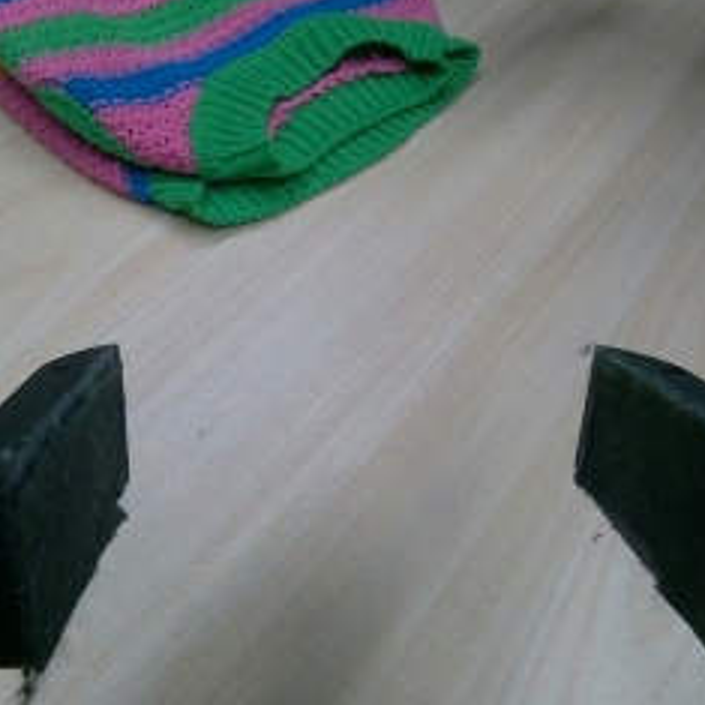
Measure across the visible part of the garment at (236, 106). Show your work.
True span: about 15.3 cm
Edges: (1, 106), (442, 106)
Span in the image = 442 - 1 = 441 px
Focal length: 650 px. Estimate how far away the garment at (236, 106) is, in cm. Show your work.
Distance from the camera = focal length * true span / span in the image = 650 * 15.3 / 441 = 22.6 cm
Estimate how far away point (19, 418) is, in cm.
7.3
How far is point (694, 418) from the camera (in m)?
0.075
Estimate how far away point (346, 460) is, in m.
0.157
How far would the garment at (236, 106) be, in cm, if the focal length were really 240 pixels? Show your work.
Distance from the camera = focal length * true span / span in the image = 240 * 15.3 / 441 = 8.3 cm
